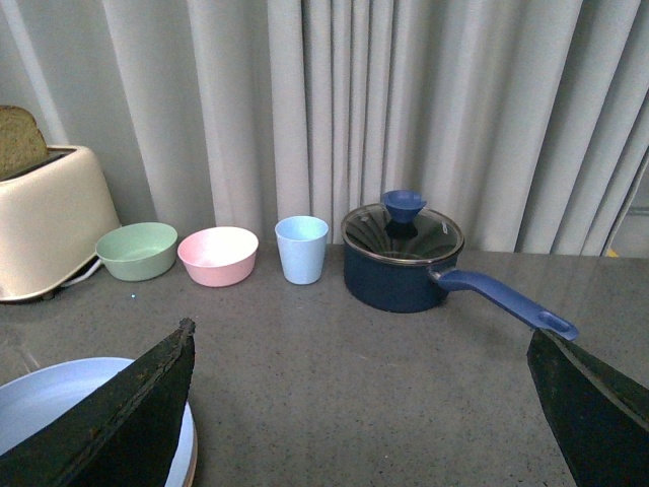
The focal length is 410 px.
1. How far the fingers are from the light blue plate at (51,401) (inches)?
16.2 inches
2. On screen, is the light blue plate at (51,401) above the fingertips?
no
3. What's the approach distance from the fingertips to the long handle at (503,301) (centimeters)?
24.6 centimeters
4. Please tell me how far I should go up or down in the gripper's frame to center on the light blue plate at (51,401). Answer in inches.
down: 9.8 inches
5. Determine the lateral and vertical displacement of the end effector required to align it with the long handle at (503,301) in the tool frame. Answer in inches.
right: 6.7 inches; down: 7.0 inches
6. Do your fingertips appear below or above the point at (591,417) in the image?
above
